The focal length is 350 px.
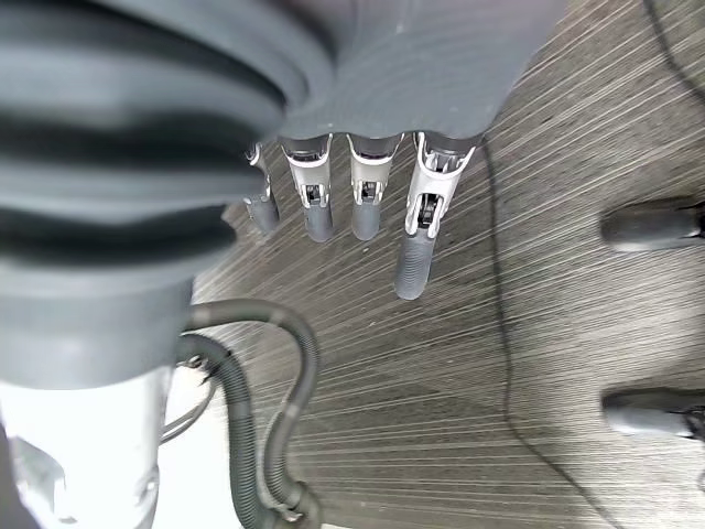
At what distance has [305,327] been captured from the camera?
22.35 inches

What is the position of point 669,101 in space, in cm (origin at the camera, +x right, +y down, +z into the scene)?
(41.1, -22.7, 42.0)

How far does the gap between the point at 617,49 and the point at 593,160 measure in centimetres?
13.7

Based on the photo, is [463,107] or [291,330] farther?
[291,330]

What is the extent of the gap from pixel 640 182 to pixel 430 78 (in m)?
0.553

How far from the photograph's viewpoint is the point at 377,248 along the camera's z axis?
704 mm

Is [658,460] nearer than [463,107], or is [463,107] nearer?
[463,107]

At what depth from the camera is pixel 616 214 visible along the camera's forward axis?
1.543 ft

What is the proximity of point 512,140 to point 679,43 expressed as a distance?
20.4cm

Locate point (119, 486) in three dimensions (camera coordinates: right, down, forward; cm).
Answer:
(-3.8, 3.5, 6.2)

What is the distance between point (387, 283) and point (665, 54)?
0.506 meters

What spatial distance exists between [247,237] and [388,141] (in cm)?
85.4

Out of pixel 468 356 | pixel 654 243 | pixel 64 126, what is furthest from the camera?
pixel 468 356

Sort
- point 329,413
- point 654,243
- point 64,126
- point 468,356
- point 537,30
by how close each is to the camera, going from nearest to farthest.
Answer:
1. point 64,126
2. point 537,30
3. point 654,243
4. point 468,356
5. point 329,413

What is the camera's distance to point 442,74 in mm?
67

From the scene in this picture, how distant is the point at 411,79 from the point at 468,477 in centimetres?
80.2

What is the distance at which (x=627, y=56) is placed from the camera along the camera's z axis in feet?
1.417

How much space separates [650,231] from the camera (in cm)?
44.2

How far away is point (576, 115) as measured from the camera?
1.564 feet

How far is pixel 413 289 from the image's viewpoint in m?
0.161

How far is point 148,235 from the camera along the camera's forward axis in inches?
1.94

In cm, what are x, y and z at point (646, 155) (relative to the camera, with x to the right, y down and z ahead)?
(40.1, -16.8, 44.6)

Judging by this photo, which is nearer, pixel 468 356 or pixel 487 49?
pixel 487 49
